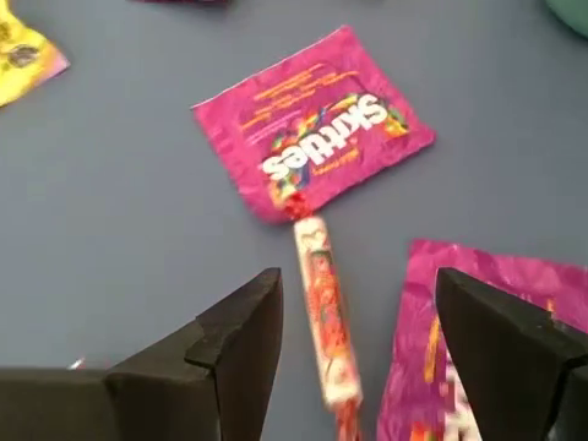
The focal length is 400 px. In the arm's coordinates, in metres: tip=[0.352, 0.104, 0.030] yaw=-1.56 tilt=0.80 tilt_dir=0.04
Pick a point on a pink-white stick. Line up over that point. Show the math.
Pink-white stick: pixel (326, 325)
Spot straight below the gripper: (356, 321)
Offset right in the image ≈ -0.010 m
Offset up in the image ≈ -0.003 m
Image right, in the arm's axes = (cos(yaw), sin(yaw)) = (cos(-1.56), sin(-1.56)) = (0.011, -1.000)
Image up, in the arm's axes = (-sin(yaw), cos(yaw)) = (1.000, 0.011)
Move = offset right * image right + offset up * image up = -0.010 * (0.011, -1.000) + (-0.003) * (1.000, 0.011) = (-0.003, 0.010) m
New position = tip + move = (0.352, 0.104) + (-0.003, 0.010) = (0.349, 0.114) m
Distance to move = sqrt((-0.003)^2 + 0.010^2) = 0.010 m
Already lined up (within 0.02 m)? 0.010 < 0.02, so yes
